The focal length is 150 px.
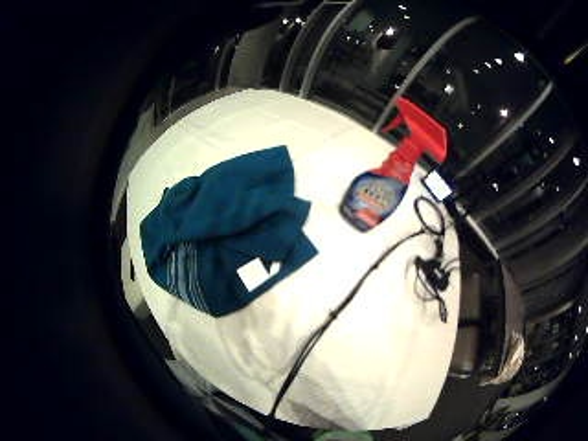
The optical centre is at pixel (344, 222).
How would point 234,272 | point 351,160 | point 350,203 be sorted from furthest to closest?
point 351,160, point 350,203, point 234,272

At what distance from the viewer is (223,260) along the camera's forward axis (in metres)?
0.19

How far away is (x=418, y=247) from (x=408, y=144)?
0.942 ft

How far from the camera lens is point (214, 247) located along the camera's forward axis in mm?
186

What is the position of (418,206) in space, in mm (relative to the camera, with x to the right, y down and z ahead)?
(232, -49, 440)

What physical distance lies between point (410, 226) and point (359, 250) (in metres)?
0.18

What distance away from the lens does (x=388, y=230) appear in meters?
0.35

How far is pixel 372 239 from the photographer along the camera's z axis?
1.064ft

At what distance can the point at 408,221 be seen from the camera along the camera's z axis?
0.40 metres

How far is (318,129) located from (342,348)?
0.62 m

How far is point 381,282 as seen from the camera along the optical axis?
0.943ft

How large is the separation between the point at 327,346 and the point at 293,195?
0.942 ft

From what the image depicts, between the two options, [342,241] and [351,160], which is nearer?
[342,241]

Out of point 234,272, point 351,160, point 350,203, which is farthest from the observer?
point 351,160

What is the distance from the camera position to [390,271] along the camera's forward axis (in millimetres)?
307

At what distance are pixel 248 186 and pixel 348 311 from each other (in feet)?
1.00

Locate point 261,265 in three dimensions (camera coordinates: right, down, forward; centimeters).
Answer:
(-13.3, 6.9, 21.3)

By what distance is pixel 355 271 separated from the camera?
27.7 centimetres

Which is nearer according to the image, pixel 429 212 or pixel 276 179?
pixel 276 179

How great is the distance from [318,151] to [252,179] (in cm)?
21.8

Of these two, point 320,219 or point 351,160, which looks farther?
point 351,160

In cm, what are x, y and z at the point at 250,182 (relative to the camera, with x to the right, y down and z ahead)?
(-19.1, -8.1, 26.2)

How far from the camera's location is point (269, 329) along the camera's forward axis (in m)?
0.17
